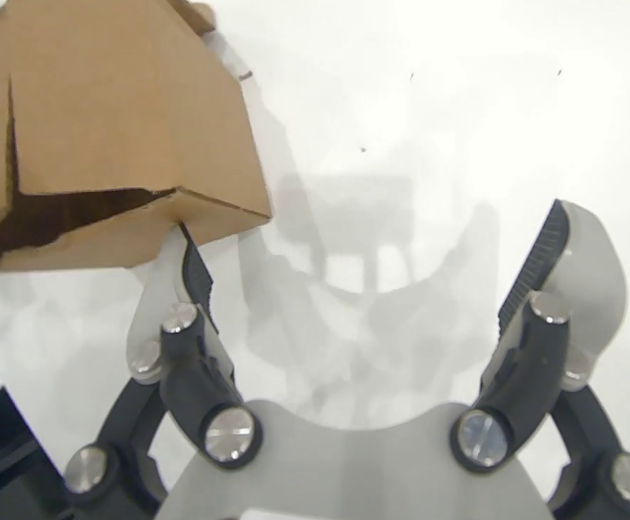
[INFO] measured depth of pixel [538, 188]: 16 centimeters.
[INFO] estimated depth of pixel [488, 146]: 16 centimeters.
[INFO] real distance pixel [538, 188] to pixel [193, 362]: 17 centimeters.
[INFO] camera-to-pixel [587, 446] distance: 7 centimeters.
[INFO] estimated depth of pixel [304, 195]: 17 centimeters.
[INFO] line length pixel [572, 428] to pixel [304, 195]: 14 centimeters.
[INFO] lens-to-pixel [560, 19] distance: 15 centimeters.
